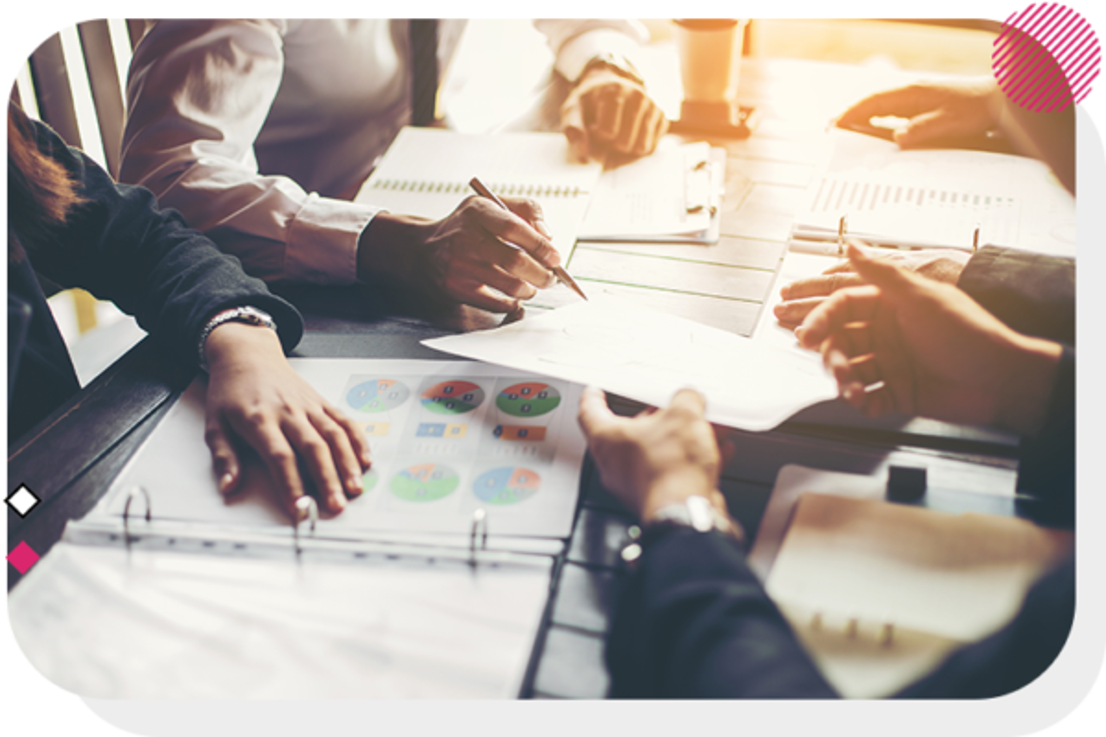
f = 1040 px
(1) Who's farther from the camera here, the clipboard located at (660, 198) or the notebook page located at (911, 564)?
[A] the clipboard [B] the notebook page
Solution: A
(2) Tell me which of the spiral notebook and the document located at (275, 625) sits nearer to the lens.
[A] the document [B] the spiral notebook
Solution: A
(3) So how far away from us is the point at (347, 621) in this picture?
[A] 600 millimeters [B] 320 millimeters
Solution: A
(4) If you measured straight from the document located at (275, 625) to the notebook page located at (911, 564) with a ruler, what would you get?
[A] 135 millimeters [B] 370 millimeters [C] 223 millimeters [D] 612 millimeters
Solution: B
